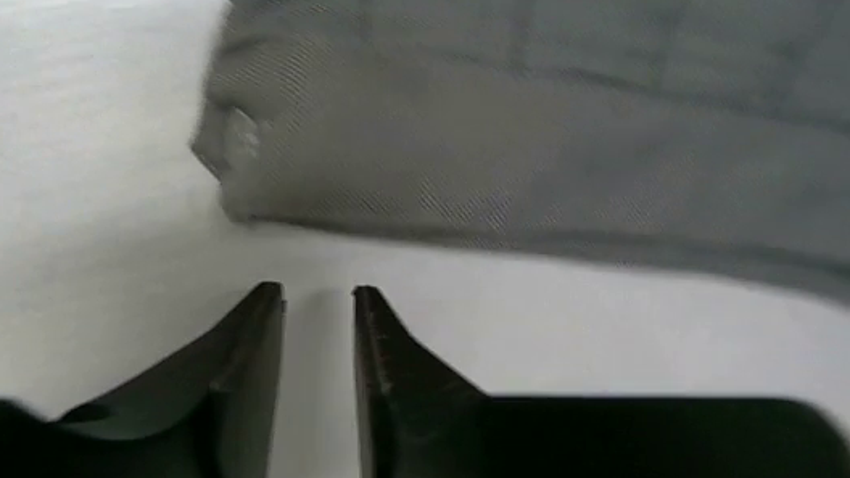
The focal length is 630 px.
forward fingertip travel left to the fabric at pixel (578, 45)	6.0 cm
TCP lateral offset to the fabric	6.8 cm right
